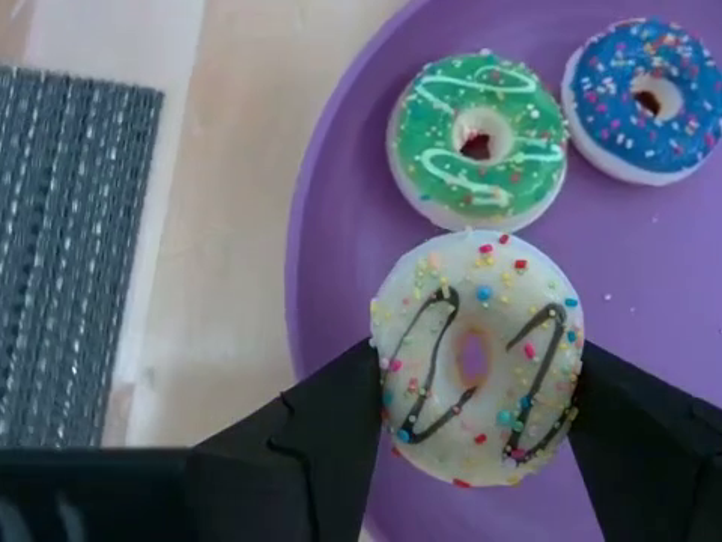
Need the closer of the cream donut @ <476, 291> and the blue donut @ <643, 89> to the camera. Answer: the cream donut
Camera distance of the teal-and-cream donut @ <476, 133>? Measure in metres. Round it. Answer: ~0.13 m
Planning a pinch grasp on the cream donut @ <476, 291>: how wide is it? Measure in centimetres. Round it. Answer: ~4 cm
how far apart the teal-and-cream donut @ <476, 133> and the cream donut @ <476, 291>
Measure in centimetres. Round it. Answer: ~6 cm
